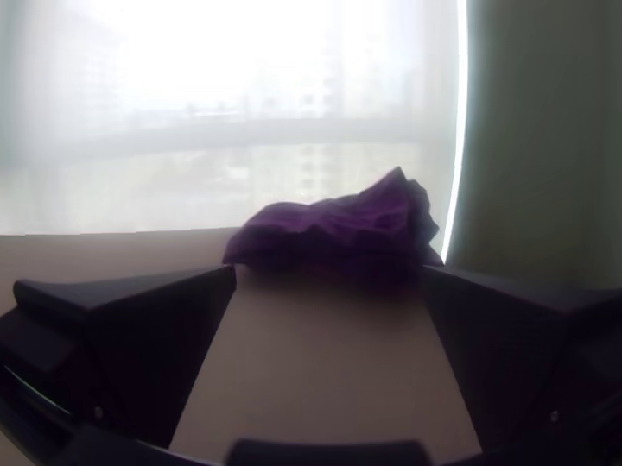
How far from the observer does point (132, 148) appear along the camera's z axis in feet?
2.246

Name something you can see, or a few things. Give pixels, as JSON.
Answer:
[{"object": "cloth", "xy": [339, 230]}]

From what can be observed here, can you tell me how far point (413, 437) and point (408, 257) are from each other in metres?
0.215

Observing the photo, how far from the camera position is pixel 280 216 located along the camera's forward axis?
1.402ft

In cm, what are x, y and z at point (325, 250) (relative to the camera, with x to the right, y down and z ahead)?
(1.8, 2.3, 38.9)

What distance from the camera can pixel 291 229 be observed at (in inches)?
15.38

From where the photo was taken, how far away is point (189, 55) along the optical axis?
24.06 inches

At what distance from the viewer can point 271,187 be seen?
0.777 m

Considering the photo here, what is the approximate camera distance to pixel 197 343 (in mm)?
81

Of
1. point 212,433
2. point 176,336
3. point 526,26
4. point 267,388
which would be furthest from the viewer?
point 526,26

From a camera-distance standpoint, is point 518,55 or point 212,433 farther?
point 518,55

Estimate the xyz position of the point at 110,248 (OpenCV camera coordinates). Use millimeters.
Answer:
(-383, 42, 473)

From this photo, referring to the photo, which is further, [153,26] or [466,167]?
[466,167]

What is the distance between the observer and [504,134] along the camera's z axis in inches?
23.69

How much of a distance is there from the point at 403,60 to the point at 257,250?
61.6cm

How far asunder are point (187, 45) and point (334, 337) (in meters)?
0.735

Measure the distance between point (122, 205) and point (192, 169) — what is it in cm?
24.6

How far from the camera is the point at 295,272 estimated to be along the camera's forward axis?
42.4cm
